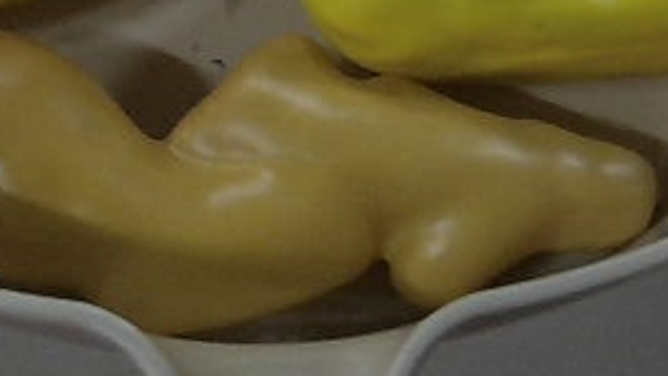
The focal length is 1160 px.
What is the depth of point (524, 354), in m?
0.479
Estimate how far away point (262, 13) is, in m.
0.218
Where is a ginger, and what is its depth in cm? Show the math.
Position in the image: (305, 175)
Edge pixels: (268, 312), (274, 41)
Span in pixels = √((274 − 268)² + (312 − 41)²) = 271 px
Real span ≈ 4.5 cm
Depth = focal length × real span / span in pixels = 1160 × 4.5 / 271 = 19.3 cm
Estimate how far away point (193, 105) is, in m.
0.209
